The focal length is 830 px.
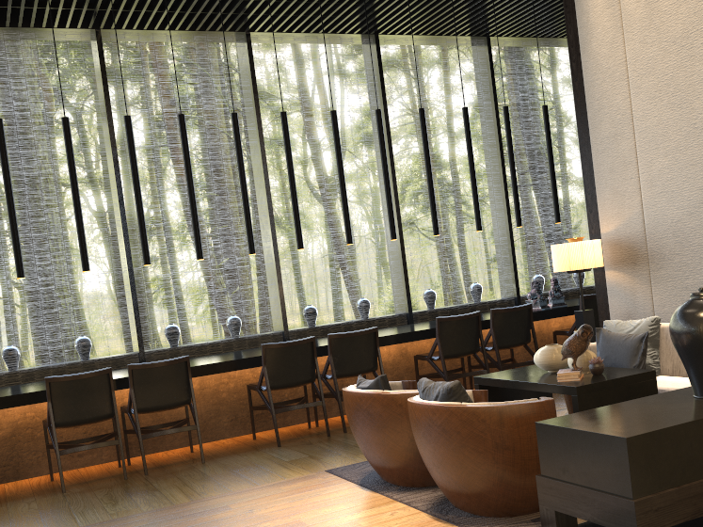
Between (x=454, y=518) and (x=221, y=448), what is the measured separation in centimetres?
320

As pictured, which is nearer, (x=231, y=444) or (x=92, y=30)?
(x=231, y=444)

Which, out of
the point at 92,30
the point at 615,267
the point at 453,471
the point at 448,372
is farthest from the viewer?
the point at 92,30

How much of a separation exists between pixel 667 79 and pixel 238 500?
3.96 meters

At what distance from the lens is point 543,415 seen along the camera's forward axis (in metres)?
3.92

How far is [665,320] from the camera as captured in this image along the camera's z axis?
5.87 m

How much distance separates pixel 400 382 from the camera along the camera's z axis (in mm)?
5319

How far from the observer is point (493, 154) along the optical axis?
10.2m

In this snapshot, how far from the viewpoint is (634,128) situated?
5.99 meters

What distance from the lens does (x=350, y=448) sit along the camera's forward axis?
6140 mm

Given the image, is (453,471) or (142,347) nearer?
(453,471)

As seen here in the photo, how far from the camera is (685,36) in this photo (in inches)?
216

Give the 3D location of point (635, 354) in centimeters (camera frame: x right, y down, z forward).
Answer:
(186, 59, 535)

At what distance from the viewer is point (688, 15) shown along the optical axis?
5.46 meters

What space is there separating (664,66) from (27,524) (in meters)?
5.10

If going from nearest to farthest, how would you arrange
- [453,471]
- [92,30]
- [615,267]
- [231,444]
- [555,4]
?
1. [453,471]
2. [615,267]
3. [231,444]
4. [92,30]
5. [555,4]

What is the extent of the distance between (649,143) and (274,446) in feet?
12.0

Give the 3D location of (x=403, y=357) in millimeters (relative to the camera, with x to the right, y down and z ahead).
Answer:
(502, 907, 8011)

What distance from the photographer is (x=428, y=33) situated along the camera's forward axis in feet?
31.7

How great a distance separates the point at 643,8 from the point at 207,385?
455 centimetres

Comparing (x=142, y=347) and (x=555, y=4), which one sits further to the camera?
(x=555, y=4)

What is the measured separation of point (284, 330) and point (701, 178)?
4.68 metres

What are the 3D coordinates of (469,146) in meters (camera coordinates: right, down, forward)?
(1.20, -1.19, 8.50)
